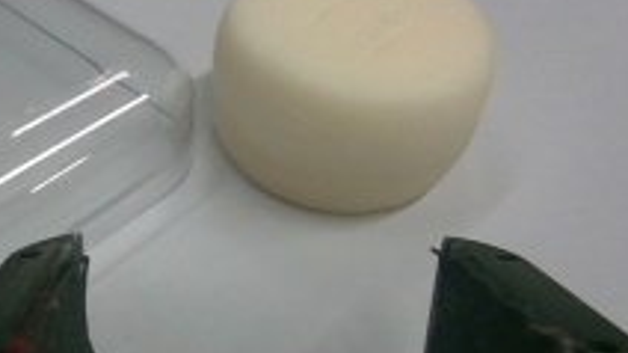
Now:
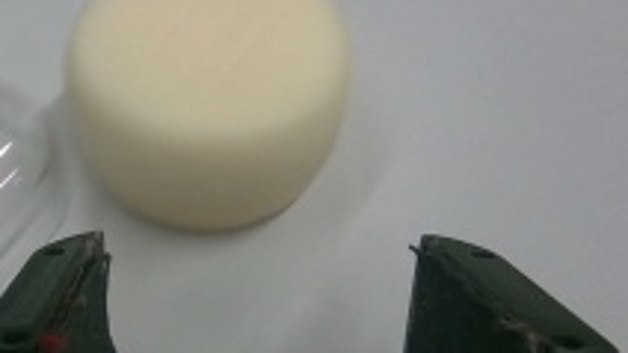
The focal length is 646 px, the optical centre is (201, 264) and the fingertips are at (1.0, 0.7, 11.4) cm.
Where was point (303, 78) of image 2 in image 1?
[450, 62]
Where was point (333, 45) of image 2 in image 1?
[481, 41]
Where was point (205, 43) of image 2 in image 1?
[359, 20]
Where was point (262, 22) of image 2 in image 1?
[414, 11]
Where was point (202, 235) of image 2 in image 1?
[320, 215]
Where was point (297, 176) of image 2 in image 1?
[428, 164]
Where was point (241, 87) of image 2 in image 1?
[389, 59]
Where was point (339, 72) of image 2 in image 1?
[484, 66]
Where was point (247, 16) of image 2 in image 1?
[401, 5]
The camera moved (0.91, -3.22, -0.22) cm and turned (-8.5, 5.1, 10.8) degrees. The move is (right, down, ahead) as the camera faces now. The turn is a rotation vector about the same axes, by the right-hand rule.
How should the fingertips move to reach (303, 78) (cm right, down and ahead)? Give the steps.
In image 1: (450, 62)
Lens distortion: small
Without the rotation = (450, 62) rotated by (8.5, -5.1, -10.8) degrees = (348, -82)
Shift in y = -82 - 78 = -160 px
Pixels from centre = -82 - 264 = -346 px
Depth = (focal length * move down - pixels from centre * move ahead) / shift = (646 * (-3.22) - (-346) * (-0.22)) / (-160) = (-2080.12 - 76.12) / (-160) = -2156.24 / (-160) = 13.5 cm
Right of the camera = (x - centre x) * depth / focal length = (303 - 201) * 13.5 / 646 = 2.1 cm
Down from the camera = (y - centre y) * depth / focal length = (78 - 264) * 13.5 / 646 = -3.9 cm
From the fingertips = (right, down, depth) - fingertips = (2.1, -3.9, 13.5) - (1.0, 0.7, 11.4) = (1.1, -4.6, 2.1) cm
Between the fingers? no
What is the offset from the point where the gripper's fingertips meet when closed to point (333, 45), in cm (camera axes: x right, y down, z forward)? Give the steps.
In image 1: (481, 41)
Lens distortion: small
Without the rotation = (481, 41) rotated by (8.5, -5.1, -10.8) degrees = (375, -110)
Shift in y = -110 - 45 = -155 px
Pixels from centre = -110 - 264 = -374 px
Depth = (focal length * move down - pixels from centre * move ahead) / shift = (646 * (-3.22) - (-374) * (-0.22)) / (-155) = (-2080.12 - 82.28) / (-155) = -2162.4 / (-155) = 14.0 cm
Right of the camera = (x - centre x) * depth / focal length = (333 - 201) * 14.0 / 646 = 2.9 cm
Down from the camera = (y - centre y) * depth / focal length = (45 - 264) * 14.0 / 646 = -4.7 cm
From the fingertips = (right, down, depth) - fingertips = (2.9, -4.7, 14.0) - (1.0, 0.7, 11.4) = (1.9, -5.4, 2.6) cm
Between the fingers? no
